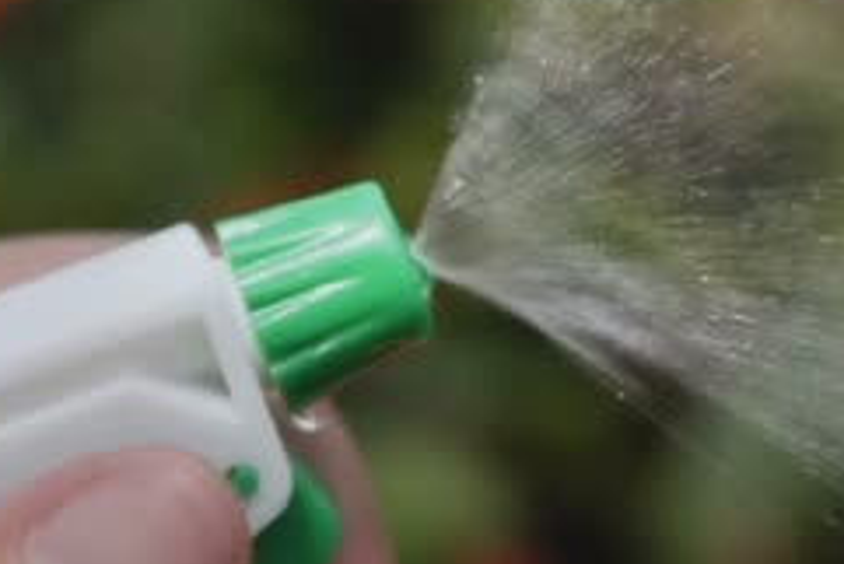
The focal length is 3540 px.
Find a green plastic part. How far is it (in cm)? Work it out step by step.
Location: (327, 285)
Endpoints: (306, 201), (348, 376)
Apparent size = √((348 - 306)² + (376 - 201)²) = 180 px
True size ≈ 2.0 cm
Distance = focal length · true size / apparent size = 3540 · 2.0 / 180 = 39.3 cm
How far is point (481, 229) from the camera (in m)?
0.43
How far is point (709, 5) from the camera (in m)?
0.48
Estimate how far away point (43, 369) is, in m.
0.39
